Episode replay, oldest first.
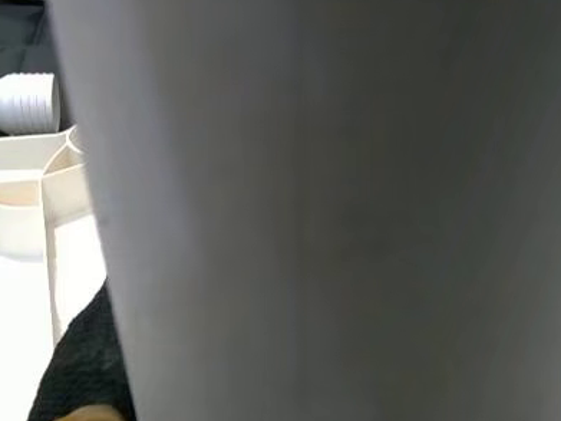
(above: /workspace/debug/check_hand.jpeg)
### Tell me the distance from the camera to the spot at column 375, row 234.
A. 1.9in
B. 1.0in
A

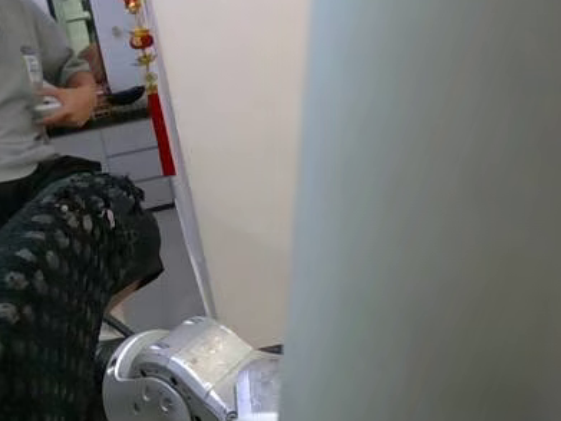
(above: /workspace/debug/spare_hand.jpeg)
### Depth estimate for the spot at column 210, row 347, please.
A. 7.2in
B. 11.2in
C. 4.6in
B

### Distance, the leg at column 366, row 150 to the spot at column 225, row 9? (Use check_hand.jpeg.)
0.6in

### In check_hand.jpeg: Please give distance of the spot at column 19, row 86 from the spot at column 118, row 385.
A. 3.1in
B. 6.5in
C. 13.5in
C

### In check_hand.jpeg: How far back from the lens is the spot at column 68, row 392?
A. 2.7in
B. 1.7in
A

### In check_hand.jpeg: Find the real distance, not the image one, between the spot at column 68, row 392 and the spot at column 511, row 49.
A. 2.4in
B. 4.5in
A

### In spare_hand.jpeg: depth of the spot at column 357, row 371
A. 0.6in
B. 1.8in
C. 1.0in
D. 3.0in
B

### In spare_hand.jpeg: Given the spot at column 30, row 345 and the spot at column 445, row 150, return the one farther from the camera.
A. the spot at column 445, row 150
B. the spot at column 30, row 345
B

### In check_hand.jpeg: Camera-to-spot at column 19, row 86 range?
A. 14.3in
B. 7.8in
A

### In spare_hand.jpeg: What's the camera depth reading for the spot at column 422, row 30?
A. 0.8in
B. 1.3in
B

